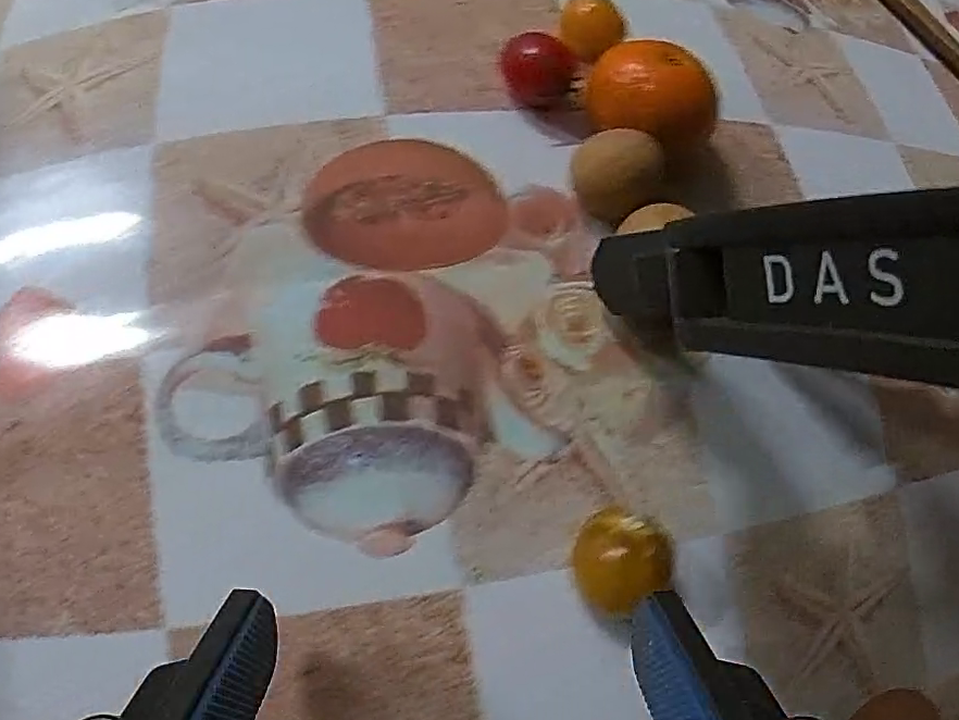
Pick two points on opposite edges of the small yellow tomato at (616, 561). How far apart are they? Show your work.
Actual span ≈ 2.2 cm
Edges: (578, 593), (659, 526)
Span in the image = √((659 − 578)² + (593 − 526)²) = 105 px
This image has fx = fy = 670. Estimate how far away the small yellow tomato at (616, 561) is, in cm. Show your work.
Depth = focal length × actual span / span in the image = 670 × 2.2 / 105 = 14.0 cm
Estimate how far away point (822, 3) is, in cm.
22.8
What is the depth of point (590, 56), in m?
0.18
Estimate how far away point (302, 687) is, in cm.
13.3
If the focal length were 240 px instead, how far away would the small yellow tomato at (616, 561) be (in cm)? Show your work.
Depth = focal length × actual span / span in the image = 240 × 2.2 / 105 = 5.0 cm
